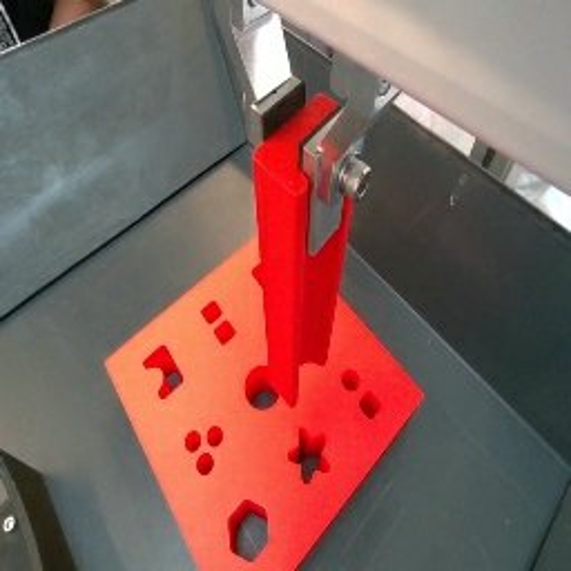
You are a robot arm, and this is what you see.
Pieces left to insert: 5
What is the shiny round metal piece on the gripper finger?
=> A bolt
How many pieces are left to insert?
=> There are 5 pieces left to insert.
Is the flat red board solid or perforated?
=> Perforated
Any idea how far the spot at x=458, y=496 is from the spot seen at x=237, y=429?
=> 22.5 centimeters
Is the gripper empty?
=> No, the gripper is holding a long red piece.
